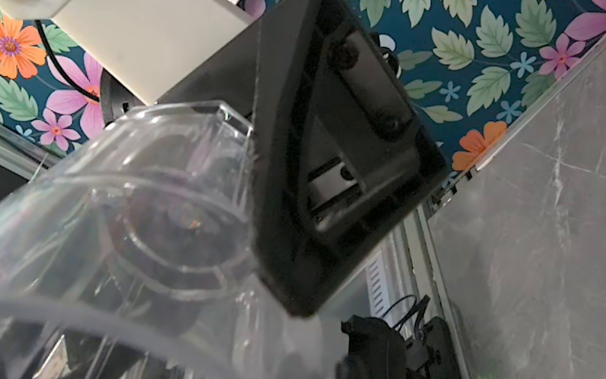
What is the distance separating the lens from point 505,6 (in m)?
0.606

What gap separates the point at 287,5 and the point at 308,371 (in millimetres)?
84

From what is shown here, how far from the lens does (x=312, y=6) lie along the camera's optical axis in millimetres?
126

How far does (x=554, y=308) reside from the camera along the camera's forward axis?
497 millimetres

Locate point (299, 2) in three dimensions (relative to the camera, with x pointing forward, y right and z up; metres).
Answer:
(0.128, -0.001, 0.047)

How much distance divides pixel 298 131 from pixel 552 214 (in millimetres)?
499

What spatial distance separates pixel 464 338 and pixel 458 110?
28.4 centimetres

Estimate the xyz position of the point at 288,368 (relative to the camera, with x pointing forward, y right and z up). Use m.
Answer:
(0.091, -0.002, -0.027)

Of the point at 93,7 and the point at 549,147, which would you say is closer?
the point at 93,7

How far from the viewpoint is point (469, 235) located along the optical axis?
63.0 centimetres

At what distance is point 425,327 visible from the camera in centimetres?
61.9

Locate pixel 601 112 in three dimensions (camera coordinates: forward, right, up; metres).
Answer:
(0.534, 0.321, 0.079)

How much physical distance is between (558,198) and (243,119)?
1.643 ft

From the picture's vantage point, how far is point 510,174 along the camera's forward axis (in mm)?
611

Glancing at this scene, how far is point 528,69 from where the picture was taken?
0.655 meters

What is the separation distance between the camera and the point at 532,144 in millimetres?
600

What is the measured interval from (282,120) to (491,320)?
50.5cm

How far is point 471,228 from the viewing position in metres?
0.632

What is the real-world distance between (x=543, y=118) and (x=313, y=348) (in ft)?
1.927
